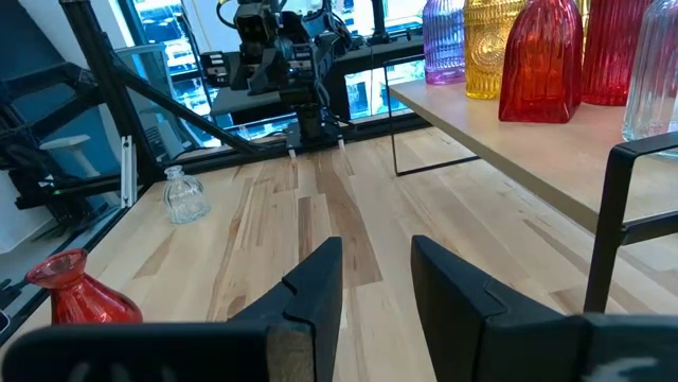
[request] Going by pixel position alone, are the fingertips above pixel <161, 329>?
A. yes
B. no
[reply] A. yes
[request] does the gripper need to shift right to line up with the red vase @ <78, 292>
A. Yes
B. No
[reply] B. No
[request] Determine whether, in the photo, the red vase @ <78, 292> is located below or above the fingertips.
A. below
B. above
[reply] A. below
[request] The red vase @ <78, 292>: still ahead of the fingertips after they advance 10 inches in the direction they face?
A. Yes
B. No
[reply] B. No
